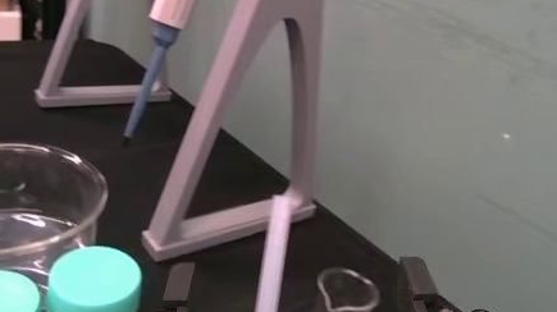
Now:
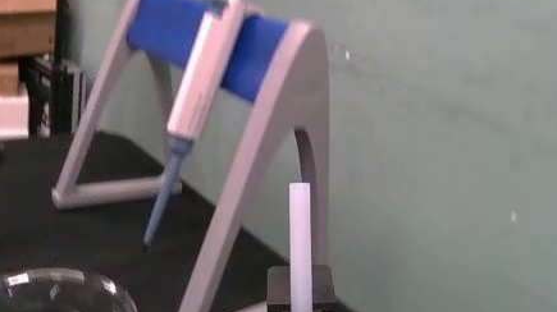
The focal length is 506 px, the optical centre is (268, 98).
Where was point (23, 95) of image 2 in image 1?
[15, 10]
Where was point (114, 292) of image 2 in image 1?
[80, 163]
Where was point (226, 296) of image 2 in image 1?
[209, 197]
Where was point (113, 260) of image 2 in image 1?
[92, 156]
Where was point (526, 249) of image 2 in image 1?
[517, 171]
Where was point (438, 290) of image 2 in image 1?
[424, 210]
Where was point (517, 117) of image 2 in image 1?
[522, 35]
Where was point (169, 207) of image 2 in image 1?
[156, 113]
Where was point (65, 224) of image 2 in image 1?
[48, 123]
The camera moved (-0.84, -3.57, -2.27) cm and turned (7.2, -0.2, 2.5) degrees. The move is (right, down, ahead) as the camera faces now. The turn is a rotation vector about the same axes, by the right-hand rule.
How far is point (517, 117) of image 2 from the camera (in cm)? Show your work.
Same point in image 1: (522, 35)
Lens distortion: small
Corrected for the turn = (522, 35) rotated by (-7.2, 0.2, -2.5) degrees = (520, 88)
Parallax in y = 88 - 117 = -29 px
Pixels from centre = 88 - 98 = -10 px
Depth = (focal length * move down - pixels from centre * move ahead) / parallax = (506 * (-3.57) - (-10) * (-2.27)) / (-29) = (-1806.42 - 22.7) / (-29) = -1829.12 / (-29) = 63.1 cm
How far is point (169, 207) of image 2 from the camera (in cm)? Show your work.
Same point in image 1: (156, 113)
Lens distortion: small
Corrected for the turn = (156, 113) rotated by (-7.2, 0.2, -2.5) degrees = (159, 182)
Parallax in y = 182 - 207 = -25 px
Pixels from centre = 182 - 98 = 84 px
Depth = (focal length * move down - pixels from centre * move ahead) / parallax = (506 * (-3.57) - 84 * (-2.27)) / (-25) = (-1806.42 - (-190.68)) / (-25) = -1615.74 / (-25) = 64.6 cm
